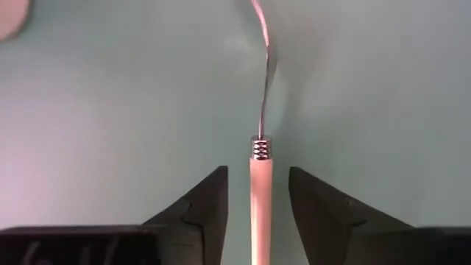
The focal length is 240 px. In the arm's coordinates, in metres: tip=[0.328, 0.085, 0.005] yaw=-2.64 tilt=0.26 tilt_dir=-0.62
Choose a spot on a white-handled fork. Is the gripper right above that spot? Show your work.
White-handled fork: pixel (259, 192)
Going straight down, the gripper lands at: (259, 176)
Offset right in the image ≈ 0.001 m
Offset up in the image ≈ -0.004 m
Image right, in the arm's axes = (cos(yaw), sin(yaw)) = (cos(-2.64), sin(-2.64)) = (-0.877, -0.481)
Image up, in the arm's axes = (-sin(yaw), cos(yaw)) = (0.481, -0.877)
Move = offset right * image right + offset up * image up = 0.001 * (-0.877, -0.481) + (-0.004) * (0.481, -0.877) = (-0.003, 0.003) m
Goal = tip + move = (0.328, 0.085) + (-0.003, 0.003) = (0.325, 0.088) m
Distance to move = sqrt((-0.003)^2 + 0.003^2) = 0.004 m
Lined up (within 0.02 m)? 0.004 < 0.02, so yes
